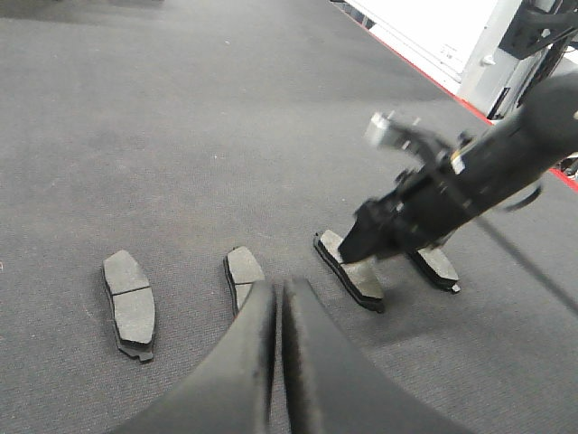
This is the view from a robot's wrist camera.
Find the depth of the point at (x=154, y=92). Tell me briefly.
The depth of the point at (x=154, y=92) is 0.686 metres.
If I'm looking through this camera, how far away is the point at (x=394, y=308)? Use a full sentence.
Looking through the camera, the point at (x=394, y=308) is about 0.461 metres away.
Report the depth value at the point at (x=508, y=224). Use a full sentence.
From the look of it, the point at (x=508, y=224) is 0.635 metres from the camera.
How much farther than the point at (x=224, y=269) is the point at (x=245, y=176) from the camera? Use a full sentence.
Seen from the camera, the point at (x=245, y=176) lies further off than the point at (x=224, y=269) by about 0.128 metres.
